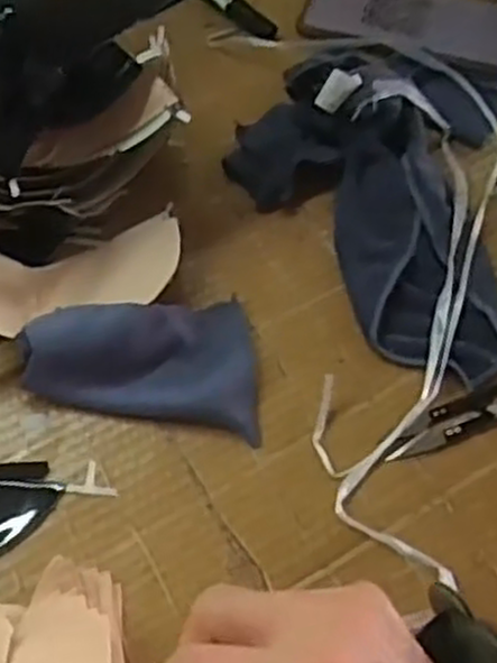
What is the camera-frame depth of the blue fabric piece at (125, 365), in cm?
51.5
